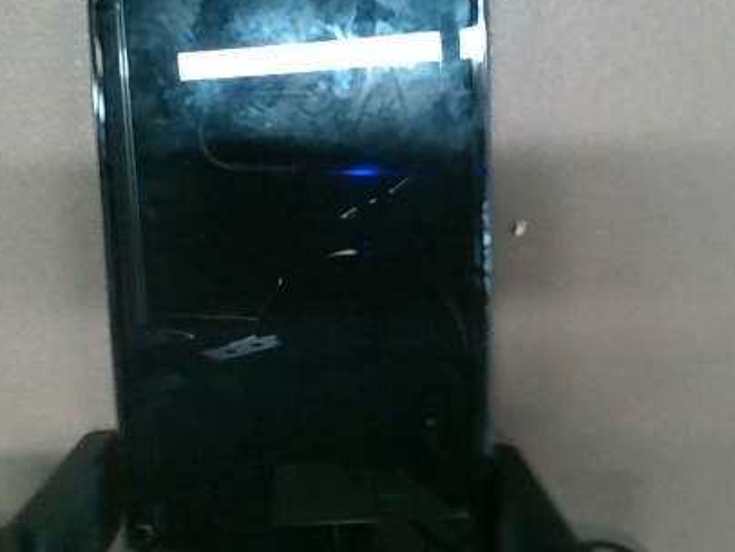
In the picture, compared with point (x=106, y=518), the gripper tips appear higher.
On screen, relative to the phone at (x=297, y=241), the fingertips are lower.
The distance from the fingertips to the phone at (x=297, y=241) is 6.7 centimetres.
